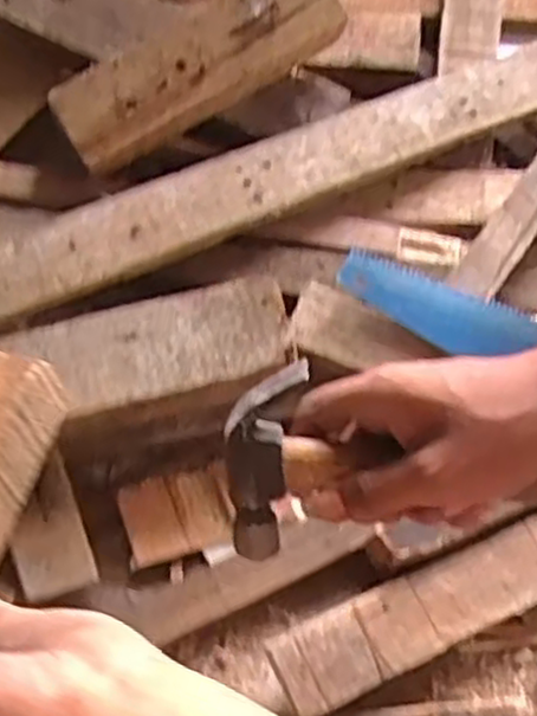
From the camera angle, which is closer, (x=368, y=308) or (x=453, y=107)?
(x=368, y=308)

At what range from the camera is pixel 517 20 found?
0.76m

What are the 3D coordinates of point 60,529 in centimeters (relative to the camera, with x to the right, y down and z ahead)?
(-12.3, 10.1, 49.8)

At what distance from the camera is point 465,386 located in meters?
0.38

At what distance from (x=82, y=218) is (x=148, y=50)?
13.0 centimetres

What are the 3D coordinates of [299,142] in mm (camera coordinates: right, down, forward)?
(20, -146, 617)

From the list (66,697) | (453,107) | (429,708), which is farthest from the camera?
(453,107)

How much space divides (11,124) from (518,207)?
0.37 metres

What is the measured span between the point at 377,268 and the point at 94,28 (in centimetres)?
28.9

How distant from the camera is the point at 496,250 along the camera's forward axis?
1.935ft

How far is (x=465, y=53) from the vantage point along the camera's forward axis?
2.294 ft

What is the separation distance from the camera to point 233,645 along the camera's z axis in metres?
0.50

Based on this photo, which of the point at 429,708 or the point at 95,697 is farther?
the point at 429,708

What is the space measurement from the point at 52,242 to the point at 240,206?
127mm

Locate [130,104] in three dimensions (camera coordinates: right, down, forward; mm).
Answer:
(-94, -169, 600)

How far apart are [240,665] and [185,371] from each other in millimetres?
176

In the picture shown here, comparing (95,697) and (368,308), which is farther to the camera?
(368,308)

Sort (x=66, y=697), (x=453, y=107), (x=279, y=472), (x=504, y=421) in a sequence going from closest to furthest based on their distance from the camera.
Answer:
(x=66, y=697), (x=504, y=421), (x=279, y=472), (x=453, y=107)

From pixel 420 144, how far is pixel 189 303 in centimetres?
22.5

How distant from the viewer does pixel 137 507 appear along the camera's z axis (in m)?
0.53

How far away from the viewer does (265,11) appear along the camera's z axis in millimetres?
614

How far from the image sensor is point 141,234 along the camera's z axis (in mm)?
577

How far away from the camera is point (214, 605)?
1.625 feet
